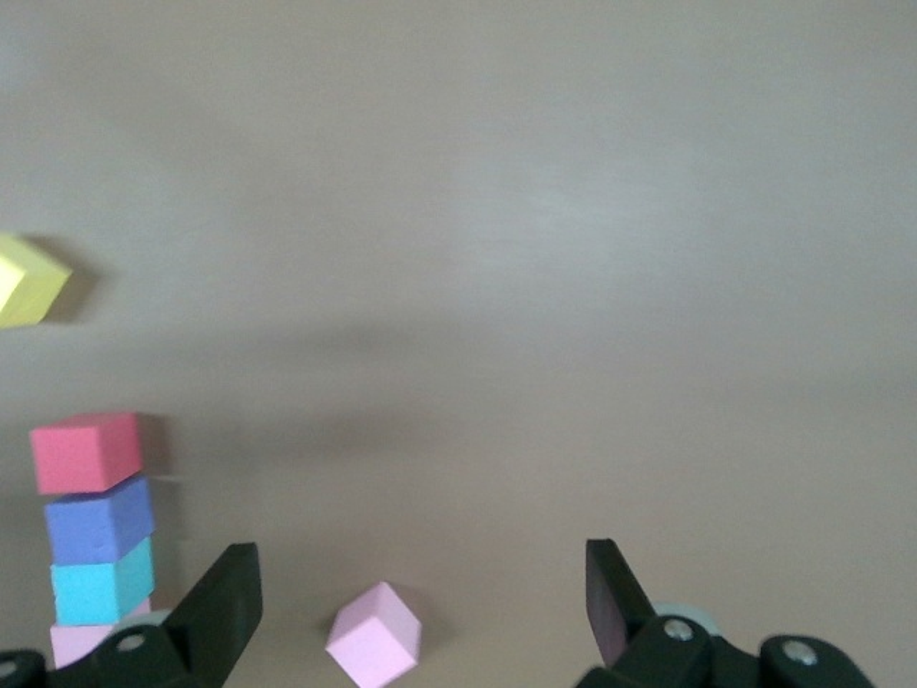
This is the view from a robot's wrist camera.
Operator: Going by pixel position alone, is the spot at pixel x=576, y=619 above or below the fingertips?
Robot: The spot at pixel x=576, y=619 appears below the fingertips in the image.
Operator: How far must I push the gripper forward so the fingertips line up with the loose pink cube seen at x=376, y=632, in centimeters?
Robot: About 32.0cm along the axis.
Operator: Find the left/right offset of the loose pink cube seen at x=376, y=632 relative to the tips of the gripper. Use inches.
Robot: 2.6in left to line up with the loose pink cube seen at x=376, y=632.
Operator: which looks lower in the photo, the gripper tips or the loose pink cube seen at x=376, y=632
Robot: The loose pink cube seen at x=376, y=632 is lower in the photo.
